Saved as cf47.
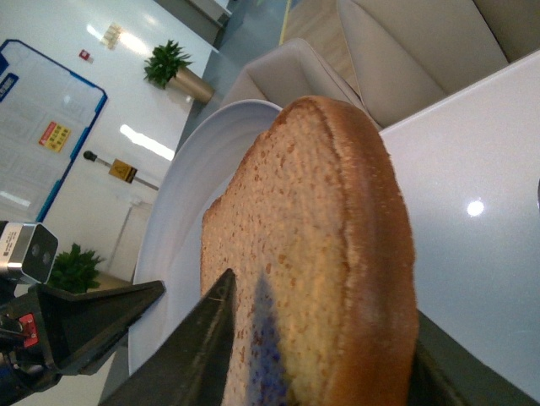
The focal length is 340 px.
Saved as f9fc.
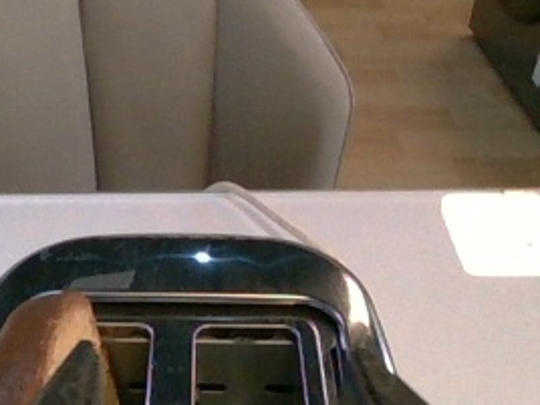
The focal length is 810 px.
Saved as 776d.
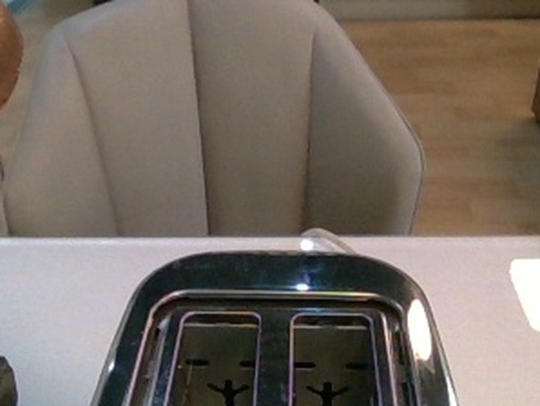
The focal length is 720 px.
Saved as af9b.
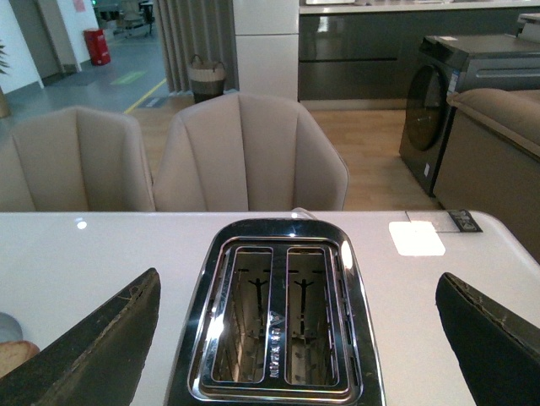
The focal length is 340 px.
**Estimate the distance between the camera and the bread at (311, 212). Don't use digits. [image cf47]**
eight centimetres

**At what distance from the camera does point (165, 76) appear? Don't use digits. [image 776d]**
eighty-eight centimetres

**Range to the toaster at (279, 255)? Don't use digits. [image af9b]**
thirty-three centimetres

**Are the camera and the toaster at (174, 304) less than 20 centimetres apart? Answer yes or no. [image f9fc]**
no

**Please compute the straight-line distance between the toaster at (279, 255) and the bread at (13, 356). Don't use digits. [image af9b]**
thirty-six centimetres

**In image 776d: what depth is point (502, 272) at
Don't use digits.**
sixty-eight centimetres

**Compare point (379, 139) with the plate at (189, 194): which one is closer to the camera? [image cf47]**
point (379, 139)

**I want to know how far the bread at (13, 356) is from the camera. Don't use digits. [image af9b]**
forty-one centimetres

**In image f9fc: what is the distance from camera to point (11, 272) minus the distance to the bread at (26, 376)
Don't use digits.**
ten centimetres

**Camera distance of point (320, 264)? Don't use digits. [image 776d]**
thirty-seven centimetres

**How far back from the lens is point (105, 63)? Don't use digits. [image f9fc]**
eighty-three centimetres

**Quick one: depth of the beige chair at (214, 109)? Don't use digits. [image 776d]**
ninety centimetres

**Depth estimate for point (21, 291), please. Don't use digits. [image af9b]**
fifty-five centimetres

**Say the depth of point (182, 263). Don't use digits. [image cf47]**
twenty-six centimetres

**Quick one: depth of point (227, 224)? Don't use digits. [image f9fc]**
sixty-five centimetres

